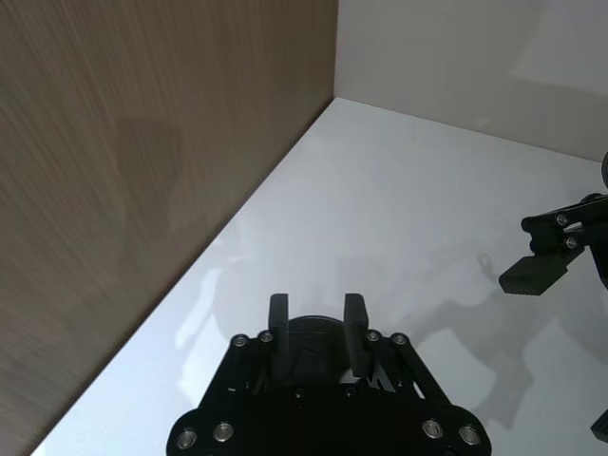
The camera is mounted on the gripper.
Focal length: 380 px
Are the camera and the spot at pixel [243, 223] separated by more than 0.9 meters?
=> no
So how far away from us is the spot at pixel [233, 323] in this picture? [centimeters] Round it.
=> approximately 38 centimeters
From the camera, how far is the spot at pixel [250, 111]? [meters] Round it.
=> approximately 0.44 meters
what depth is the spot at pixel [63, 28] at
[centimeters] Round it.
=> approximately 21 centimeters
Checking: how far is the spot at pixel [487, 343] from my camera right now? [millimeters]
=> approximately 368 millimeters
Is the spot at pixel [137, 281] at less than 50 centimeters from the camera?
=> yes
